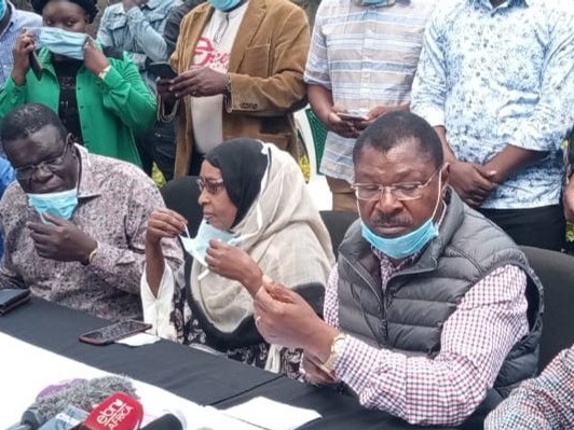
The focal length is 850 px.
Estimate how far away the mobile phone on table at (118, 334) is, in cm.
228.5
